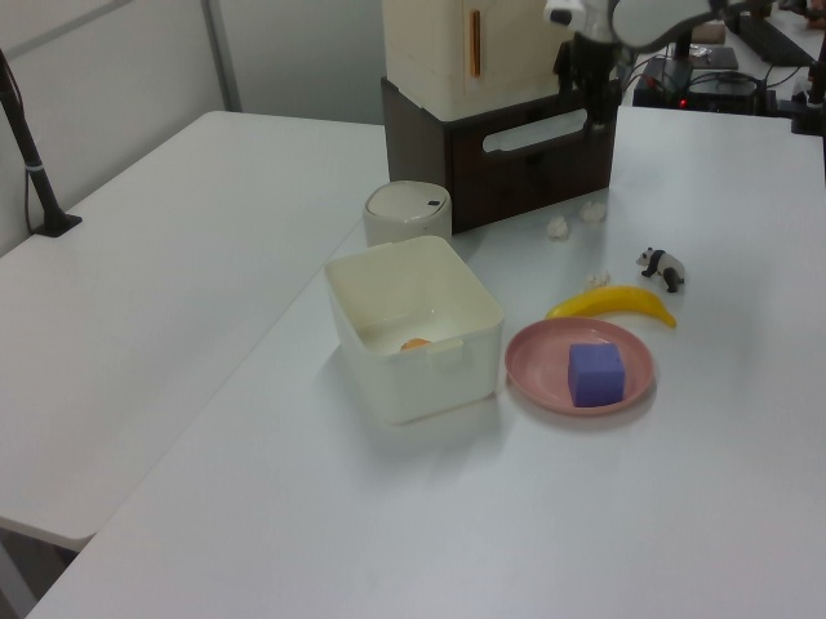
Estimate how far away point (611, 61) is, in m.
1.17
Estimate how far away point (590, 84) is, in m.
1.21
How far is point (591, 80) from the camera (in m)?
1.21
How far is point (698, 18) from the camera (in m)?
0.95
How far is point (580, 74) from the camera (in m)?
1.23
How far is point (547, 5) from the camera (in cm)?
114.3
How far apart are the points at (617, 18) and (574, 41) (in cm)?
18.2
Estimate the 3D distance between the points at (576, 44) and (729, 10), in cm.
28.1
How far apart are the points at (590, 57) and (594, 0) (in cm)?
8.9
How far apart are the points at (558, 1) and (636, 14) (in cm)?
19.4
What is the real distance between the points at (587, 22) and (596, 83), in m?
0.10
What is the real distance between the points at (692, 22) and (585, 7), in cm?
20.1
